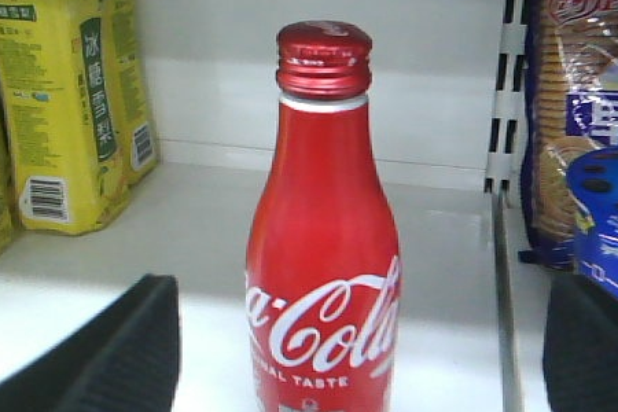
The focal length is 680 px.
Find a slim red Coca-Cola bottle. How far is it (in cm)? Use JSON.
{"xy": [324, 271], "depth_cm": 20.2}
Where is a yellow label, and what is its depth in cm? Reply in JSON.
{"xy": [40, 4], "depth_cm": 38.7}
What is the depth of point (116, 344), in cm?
9.1
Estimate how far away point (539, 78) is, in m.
0.411
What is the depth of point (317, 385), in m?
0.215
